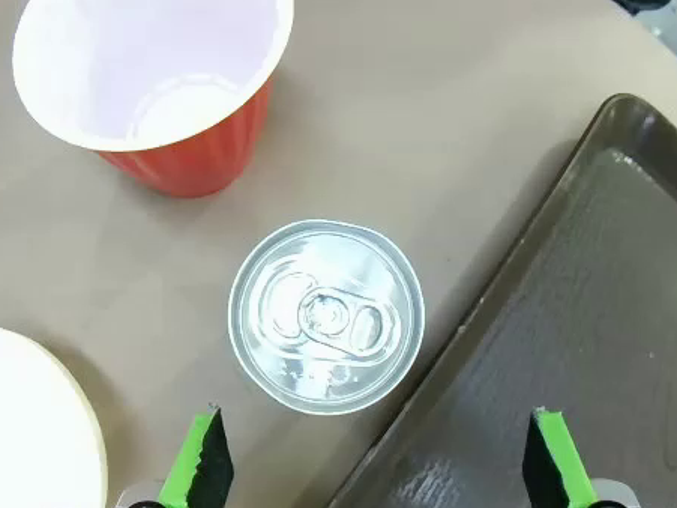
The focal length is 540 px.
I want the one farther from the camera, pixel (497,331) or pixel (415,320).
=> pixel (497,331)
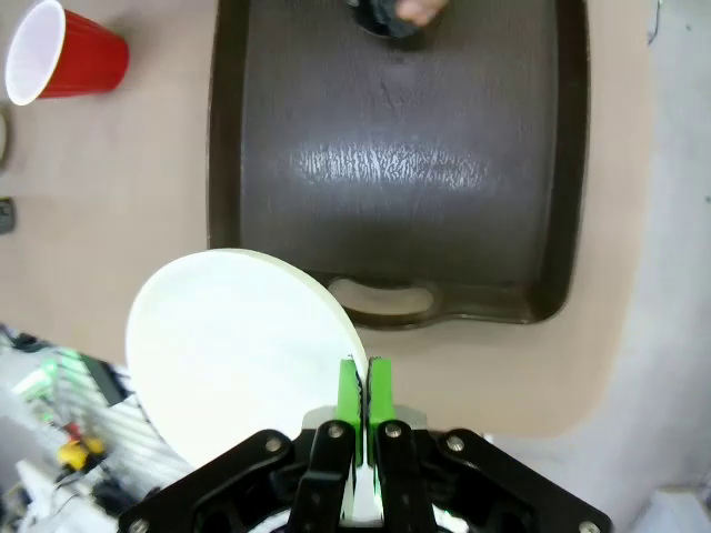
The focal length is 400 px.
I want the one farther from the camera, pixel (601,164) or pixel (653,356).
=> pixel (653,356)
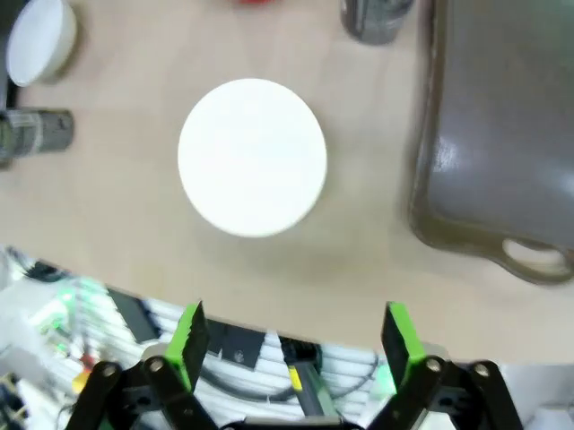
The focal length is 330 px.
I want the one farther from the camera, pixel (343,409) or pixel (427,238).
=> pixel (343,409)
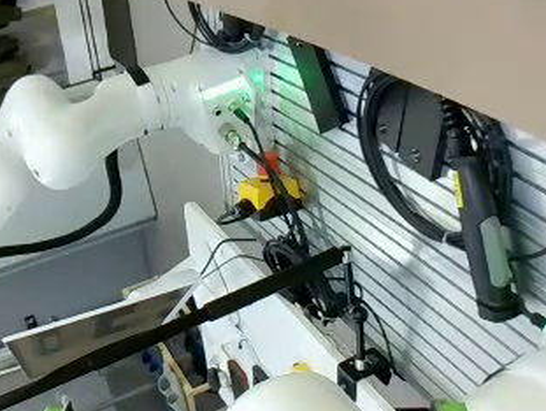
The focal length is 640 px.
I want the one farther from the camera, pixel (459,322) or pixel (232,79).
=> pixel (232,79)
